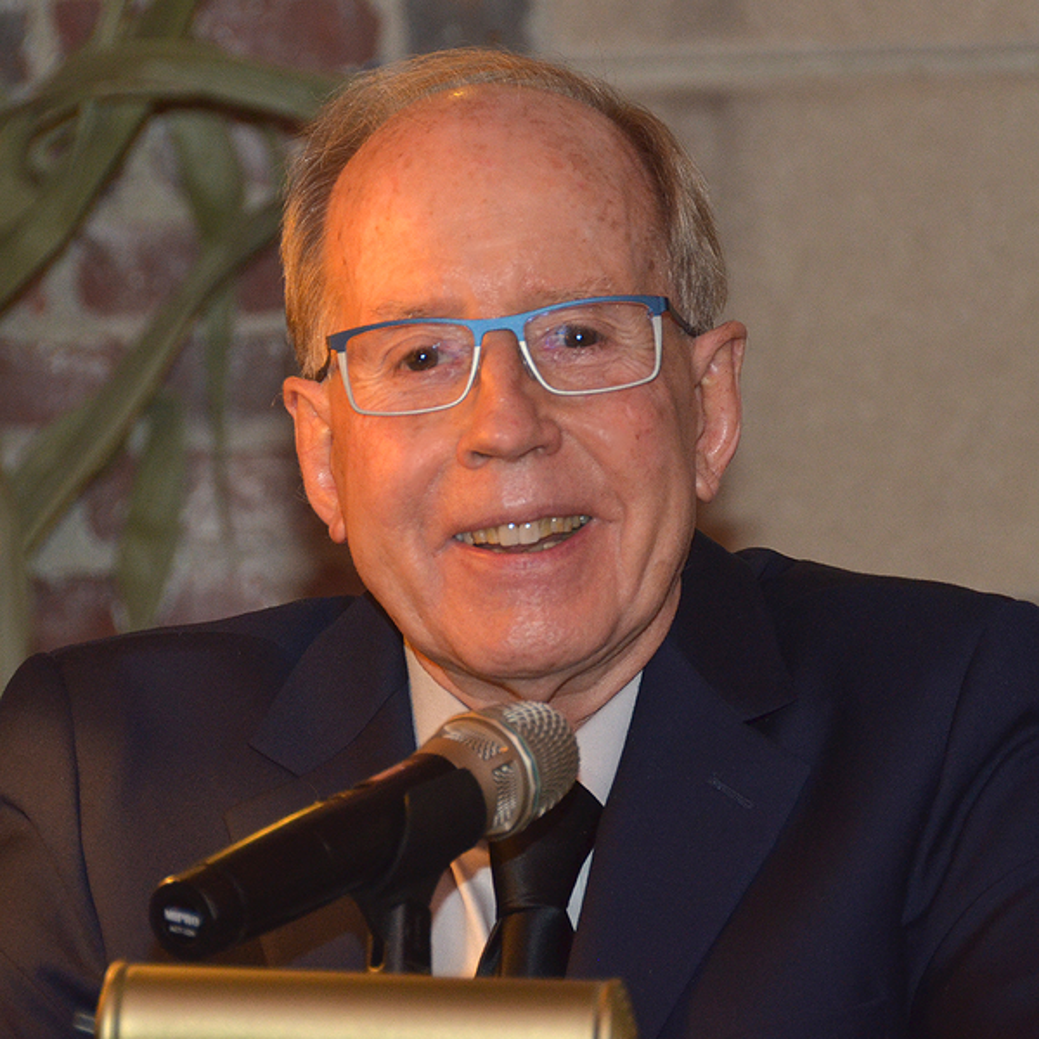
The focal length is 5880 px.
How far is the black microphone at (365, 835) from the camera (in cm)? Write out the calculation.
Edge pixels: (171, 954), (572, 730)
True size across the line of sight ≈ 15.5 cm
Size in pixels = √((572 - 171)² + (954 - 730)²) = 459 px
Distance = focal length × true size / size in pixels = 5880 × 15.5 / 459 = 198.6 cm
